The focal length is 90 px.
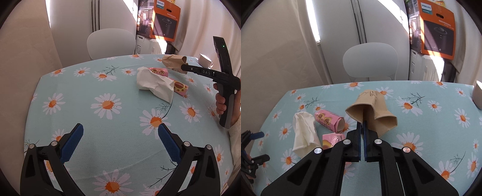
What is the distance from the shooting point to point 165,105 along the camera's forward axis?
0.609 ft

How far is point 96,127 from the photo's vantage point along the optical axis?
0.15 metres

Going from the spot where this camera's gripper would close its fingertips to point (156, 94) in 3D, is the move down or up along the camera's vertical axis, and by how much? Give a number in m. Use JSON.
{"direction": "up", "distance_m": 0.043}

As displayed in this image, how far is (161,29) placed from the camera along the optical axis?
73.2cm

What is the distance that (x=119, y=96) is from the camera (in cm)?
19.7

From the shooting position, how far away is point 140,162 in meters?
0.11

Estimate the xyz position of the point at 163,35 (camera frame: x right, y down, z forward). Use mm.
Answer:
(497, -717, 803)

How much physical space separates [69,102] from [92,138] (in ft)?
0.32

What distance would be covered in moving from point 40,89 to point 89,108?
0.19 metres

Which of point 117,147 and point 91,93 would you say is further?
point 91,93

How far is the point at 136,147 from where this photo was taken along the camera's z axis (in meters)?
0.13

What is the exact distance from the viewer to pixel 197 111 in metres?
0.17

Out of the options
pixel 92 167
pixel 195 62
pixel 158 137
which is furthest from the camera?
pixel 195 62

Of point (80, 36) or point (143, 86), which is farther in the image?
point (80, 36)

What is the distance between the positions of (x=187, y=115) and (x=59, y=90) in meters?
0.32

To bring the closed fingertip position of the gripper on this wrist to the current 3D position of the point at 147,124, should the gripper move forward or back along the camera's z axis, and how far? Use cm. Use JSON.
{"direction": "forward", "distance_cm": 2.5}

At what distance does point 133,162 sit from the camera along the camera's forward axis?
11.2cm

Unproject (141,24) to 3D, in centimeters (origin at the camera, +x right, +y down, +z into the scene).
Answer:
(24.5, -85.9, 81.2)

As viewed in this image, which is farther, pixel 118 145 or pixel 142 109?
pixel 142 109

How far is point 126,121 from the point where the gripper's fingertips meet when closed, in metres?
0.03

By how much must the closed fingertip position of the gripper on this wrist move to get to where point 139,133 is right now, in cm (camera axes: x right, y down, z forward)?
(3.3, 2.4, 1.4)

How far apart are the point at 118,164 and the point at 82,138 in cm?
7.0

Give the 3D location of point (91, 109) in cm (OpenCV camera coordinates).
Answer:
(-5.5, 2.1, 17.4)

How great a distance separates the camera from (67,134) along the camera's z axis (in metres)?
0.08

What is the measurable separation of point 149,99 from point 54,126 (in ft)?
0.67

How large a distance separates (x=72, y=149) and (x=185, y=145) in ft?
0.36

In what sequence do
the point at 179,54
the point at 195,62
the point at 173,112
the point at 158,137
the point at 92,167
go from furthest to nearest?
the point at 179,54 > the point at 195,62 > the point at 173,112 > the point at 158,137 > the point at 92,167
